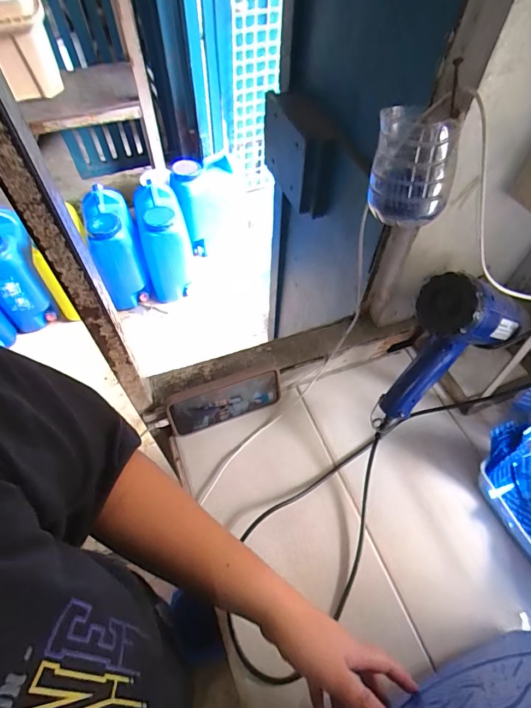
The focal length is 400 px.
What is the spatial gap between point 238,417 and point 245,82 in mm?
1585

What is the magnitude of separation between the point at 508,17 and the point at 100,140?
2.056 m

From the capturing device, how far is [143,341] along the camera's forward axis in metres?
1.906

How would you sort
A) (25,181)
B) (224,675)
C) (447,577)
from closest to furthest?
(25,181) → (447,577) → (224,675)

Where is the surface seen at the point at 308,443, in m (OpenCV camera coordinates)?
(0.062, 0.130, 0.580)

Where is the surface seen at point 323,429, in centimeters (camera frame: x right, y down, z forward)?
(8.6, 11.1, 59.1)

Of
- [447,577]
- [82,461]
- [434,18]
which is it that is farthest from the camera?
[447,577]

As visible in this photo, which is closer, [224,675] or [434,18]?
[434,18]

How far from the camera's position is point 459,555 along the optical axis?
510 millimetres

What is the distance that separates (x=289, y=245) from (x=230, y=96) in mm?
1234

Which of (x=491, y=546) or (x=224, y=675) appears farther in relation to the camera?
(x=224, y=675)

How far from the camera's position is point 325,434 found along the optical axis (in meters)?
0.589

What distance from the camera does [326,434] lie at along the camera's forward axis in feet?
1.931

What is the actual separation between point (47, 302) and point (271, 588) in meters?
1.531

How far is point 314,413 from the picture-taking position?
1.980 ft

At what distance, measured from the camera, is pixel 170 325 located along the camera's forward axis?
1840 millimetres

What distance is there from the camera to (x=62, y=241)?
0.300 metres

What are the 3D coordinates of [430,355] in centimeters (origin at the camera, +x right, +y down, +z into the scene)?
(20.3, 0.2, 49.0)

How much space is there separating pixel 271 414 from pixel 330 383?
10.7cm

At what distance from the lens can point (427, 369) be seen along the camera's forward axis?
1.604ft

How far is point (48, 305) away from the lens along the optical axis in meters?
1.556

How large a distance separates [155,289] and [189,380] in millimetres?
1305

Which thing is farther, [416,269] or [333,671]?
[416,269]
